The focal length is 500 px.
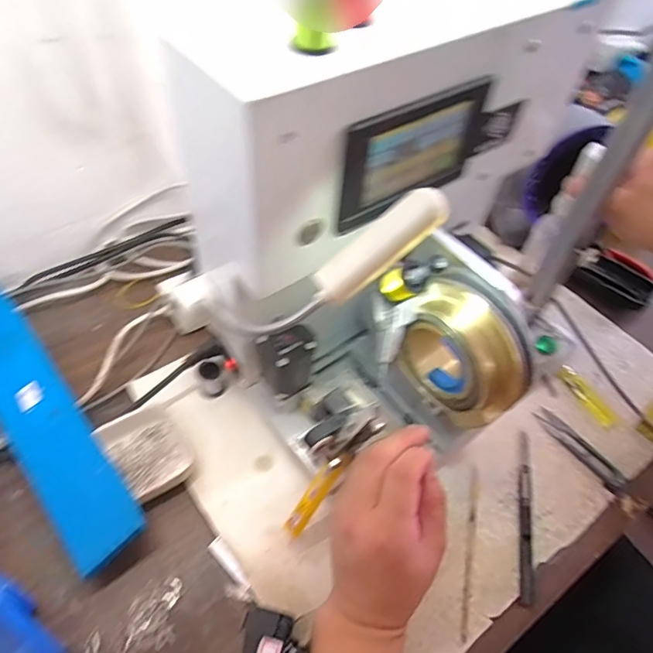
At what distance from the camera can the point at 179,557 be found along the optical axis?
0.438 metres

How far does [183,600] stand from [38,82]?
1.610 feet

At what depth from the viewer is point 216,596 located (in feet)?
1.384

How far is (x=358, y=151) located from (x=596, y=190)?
27.6 cm

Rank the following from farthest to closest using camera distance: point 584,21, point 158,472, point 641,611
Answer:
point 641,611 → point 158,472 → point 584,21

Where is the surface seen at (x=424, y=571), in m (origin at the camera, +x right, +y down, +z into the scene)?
(0.066, 0.166, 0.340)

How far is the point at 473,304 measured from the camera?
373 mm

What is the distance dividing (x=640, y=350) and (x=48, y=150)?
2.354 feet

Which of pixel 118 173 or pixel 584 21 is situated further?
pixel 118 173

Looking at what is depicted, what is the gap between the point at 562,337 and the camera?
0.597 metres

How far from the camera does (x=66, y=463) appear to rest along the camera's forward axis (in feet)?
1.465

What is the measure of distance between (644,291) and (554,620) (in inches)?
16.43

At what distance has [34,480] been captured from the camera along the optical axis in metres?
0.443

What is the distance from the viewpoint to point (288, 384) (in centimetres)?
47.3

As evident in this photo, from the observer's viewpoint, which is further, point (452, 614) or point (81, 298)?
point (81, 298)

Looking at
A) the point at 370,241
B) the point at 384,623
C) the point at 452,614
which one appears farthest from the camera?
the point at 452,614

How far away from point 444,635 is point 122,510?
28.7 centimetres

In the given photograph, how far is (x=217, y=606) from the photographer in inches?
16.47

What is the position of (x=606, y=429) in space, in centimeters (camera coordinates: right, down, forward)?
(30.5, 11.1, 54.6)

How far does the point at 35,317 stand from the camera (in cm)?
57.0

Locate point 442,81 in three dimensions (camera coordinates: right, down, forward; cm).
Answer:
(7.8, -16.4, 33.6)

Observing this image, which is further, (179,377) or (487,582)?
(179,377)

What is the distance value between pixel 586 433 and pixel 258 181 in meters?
0.450
